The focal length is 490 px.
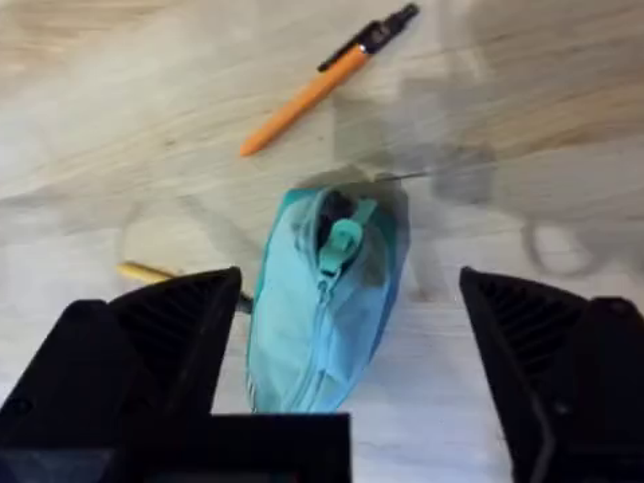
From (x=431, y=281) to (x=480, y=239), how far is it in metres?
0.05

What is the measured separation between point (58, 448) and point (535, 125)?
0.799 feet

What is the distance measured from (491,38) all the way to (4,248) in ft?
1.66

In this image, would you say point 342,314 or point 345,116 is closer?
point 342,314

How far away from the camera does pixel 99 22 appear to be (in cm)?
33.6

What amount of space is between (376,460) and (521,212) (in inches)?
10.66

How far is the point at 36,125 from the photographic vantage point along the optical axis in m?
0.41

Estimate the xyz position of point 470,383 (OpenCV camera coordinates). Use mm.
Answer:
(106, 101, 348)

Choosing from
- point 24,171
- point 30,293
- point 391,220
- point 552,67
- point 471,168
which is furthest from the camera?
point 30,293

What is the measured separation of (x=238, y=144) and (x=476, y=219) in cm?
16.4

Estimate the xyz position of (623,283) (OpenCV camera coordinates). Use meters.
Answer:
(0.169, 0.024, 0.269)

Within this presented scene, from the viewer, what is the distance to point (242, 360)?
0.44 meters

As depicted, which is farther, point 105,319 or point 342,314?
point 342,314

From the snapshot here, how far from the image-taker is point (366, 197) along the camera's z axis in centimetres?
31.1

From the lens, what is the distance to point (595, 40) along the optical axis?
0.730ft

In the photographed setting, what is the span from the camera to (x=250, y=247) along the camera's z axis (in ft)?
1.23

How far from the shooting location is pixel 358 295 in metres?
0.27

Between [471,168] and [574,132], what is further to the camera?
[471,168]

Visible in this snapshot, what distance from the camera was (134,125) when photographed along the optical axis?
0.36 m

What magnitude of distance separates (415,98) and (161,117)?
0.18 metres

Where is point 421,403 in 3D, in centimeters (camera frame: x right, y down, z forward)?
(7.7, 12.5, 37.7)

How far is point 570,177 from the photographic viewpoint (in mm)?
254

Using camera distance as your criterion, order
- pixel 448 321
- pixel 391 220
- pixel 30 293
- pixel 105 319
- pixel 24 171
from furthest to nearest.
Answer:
1. pixel 30 293
2. pixel 24 171
3. pixel 448 321
4. pixel 391 220
5. pixel 105 319
